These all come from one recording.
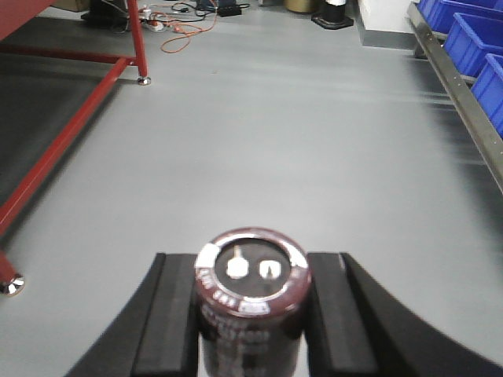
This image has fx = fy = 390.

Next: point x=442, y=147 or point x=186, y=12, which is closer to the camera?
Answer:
Point x=442, y=147
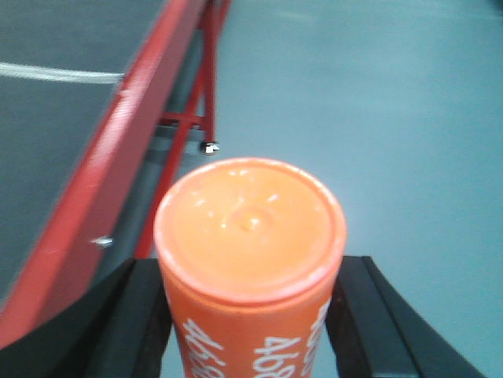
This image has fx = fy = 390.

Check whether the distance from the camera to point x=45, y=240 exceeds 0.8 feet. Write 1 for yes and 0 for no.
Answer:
1
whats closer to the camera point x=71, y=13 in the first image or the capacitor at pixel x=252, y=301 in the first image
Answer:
The capacitor at pixel x=252, y=301 in the first image
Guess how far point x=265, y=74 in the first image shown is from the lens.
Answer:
7.8 feet
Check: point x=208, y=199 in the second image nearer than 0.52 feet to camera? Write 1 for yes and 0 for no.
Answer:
1
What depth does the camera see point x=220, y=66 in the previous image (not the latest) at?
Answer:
7.9 feet
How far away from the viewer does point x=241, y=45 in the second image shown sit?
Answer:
6.7 feet
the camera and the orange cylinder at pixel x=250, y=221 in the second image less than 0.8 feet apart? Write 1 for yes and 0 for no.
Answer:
1
